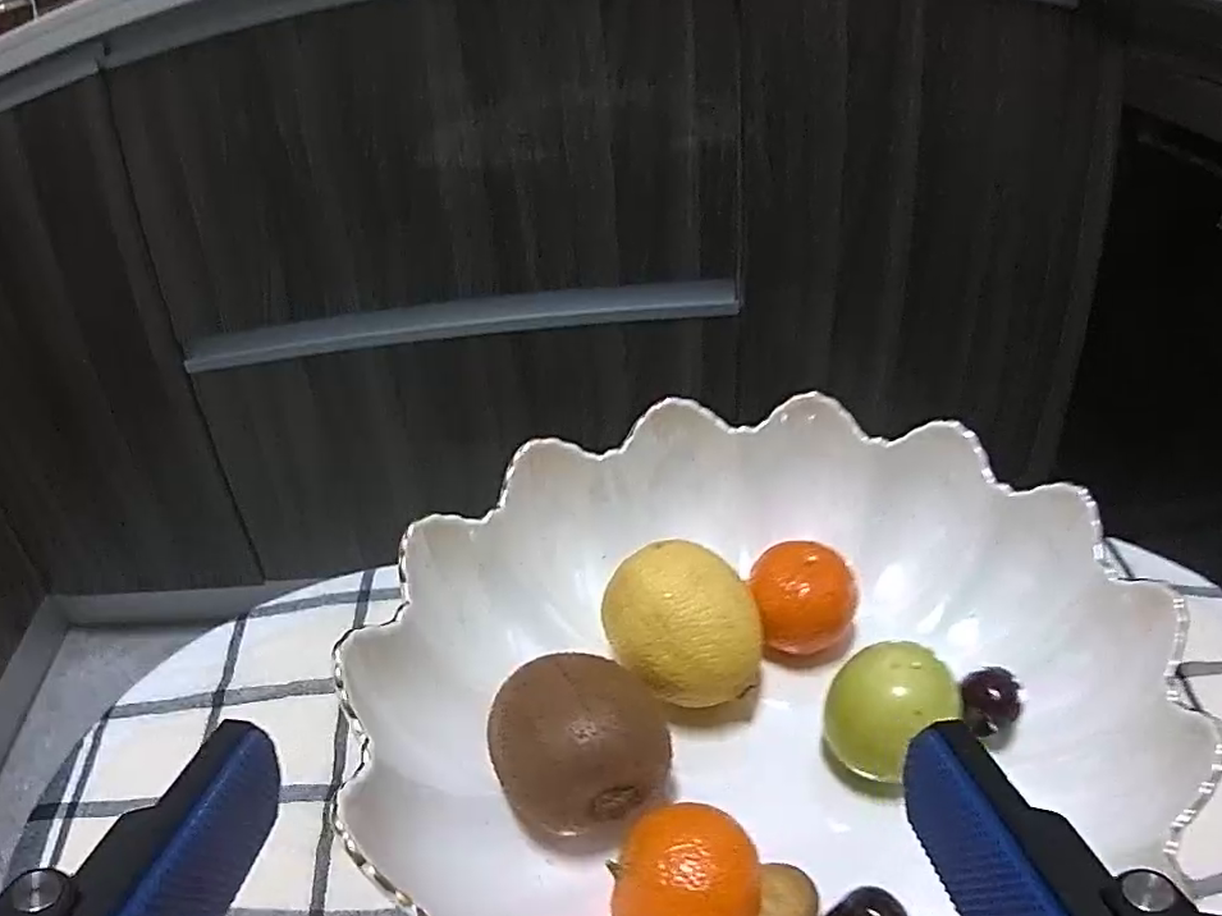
A list of the two items meant to run from right to left was accidentally written left to right. Which item heads that mistaken list, the kiwi or the green fruit at pixel [888, 690]?
the kiwi
With pixel x increasing to the right, is the green fruit at pixel [888, 690]'s x-coordinate minus the image centre's x negative or positive?
positive
